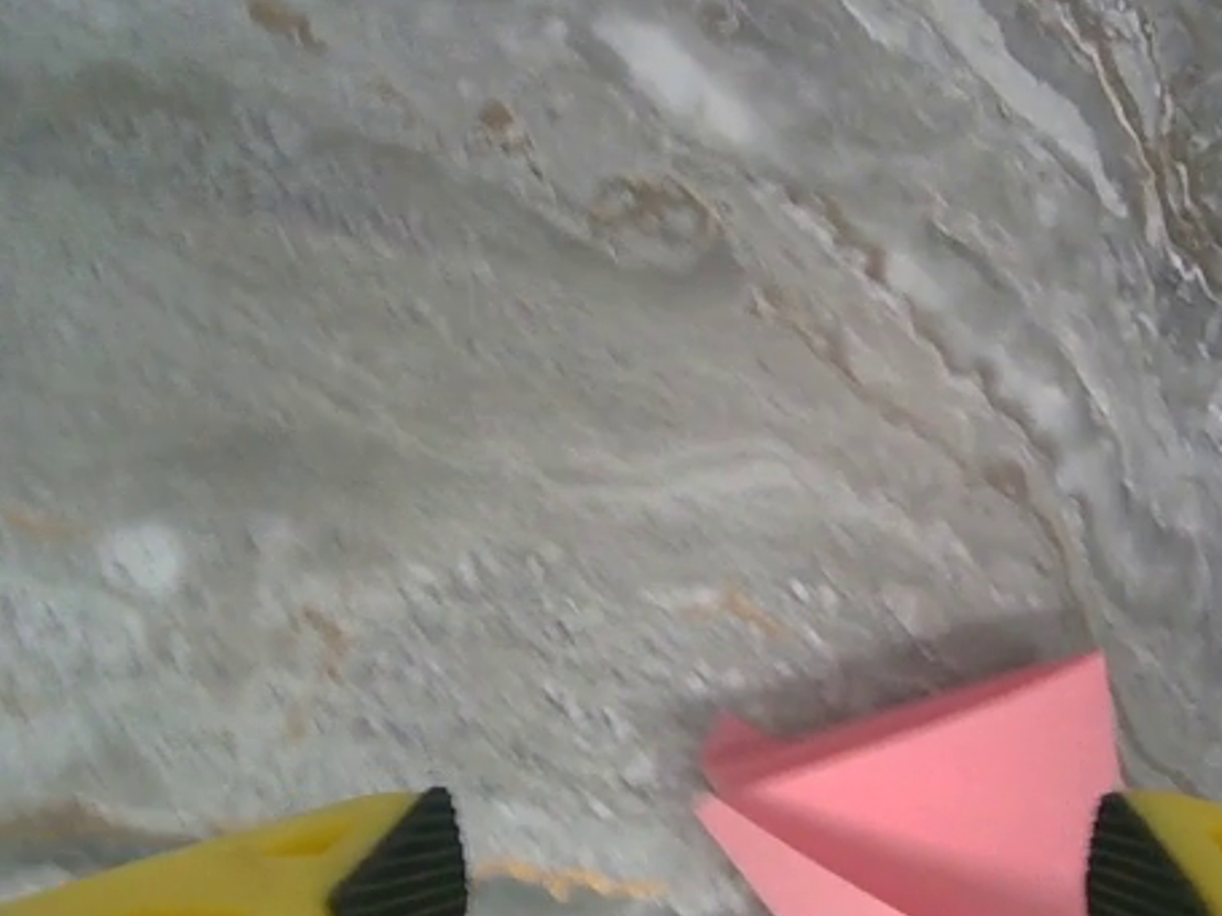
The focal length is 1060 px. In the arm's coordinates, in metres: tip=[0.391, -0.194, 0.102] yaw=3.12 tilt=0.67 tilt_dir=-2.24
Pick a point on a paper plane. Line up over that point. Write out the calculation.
Paper plane: pixel (911, 839)
Where the gripper would land: (546, 704)
Offset right in the picture ≈ 0.060 m
Offset up in the picture ≈ -0.026 m
Picture right, in the arm's axes = (cos(yaw), sin(yaw)) = (cos(3.12), sin(3.12)) = (-1.000, 0.022)
Picture up, in the arm's axes = (-sin(yaw), cos(yaw)) = (-0.022, -1.000)
Move = offset right × picture right + offset up × picture up = 0.060 × (-1.000, 0.022) + (-0.026) × (-0.022, -1.000) = (-0.059, 0.027) m
Target = tip + move = (0.391, -0.194) + (-0.059, 0.027) = (0.332, -0.167) m
Length of the move = √((-0.059)² + 0.027²) = 0.065 m
Lined up already (within 0.02 m)? 0.065 ≥ 0.02, so no
